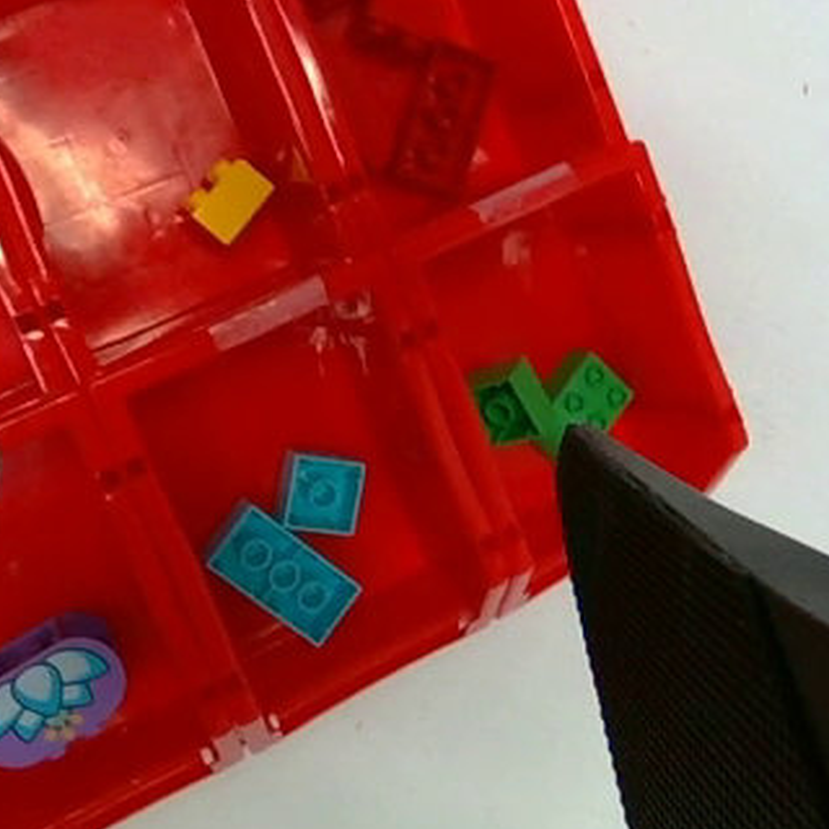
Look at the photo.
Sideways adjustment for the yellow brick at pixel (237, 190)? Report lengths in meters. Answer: Around 0.027 m left.
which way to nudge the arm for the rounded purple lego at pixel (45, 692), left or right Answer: For the rounded purple lego at pixel (45, 692), it's left.
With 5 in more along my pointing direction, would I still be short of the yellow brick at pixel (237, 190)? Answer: yes
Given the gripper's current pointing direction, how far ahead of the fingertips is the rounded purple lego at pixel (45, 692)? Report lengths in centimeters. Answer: 5.3 cm forward.
